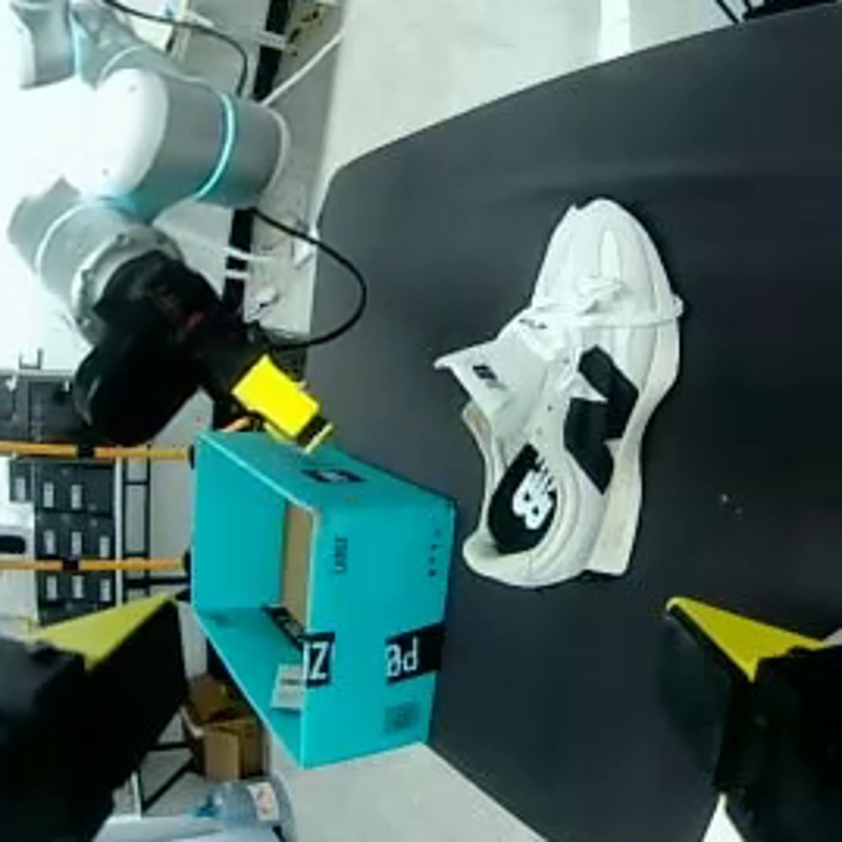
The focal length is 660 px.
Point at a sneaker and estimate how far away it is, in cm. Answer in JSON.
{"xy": [574, 377], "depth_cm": 42.7}
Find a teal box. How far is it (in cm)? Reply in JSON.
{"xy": [323, 552], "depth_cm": 57.1}
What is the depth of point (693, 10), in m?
1.216
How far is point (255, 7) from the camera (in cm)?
332.6
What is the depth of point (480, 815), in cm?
167.6
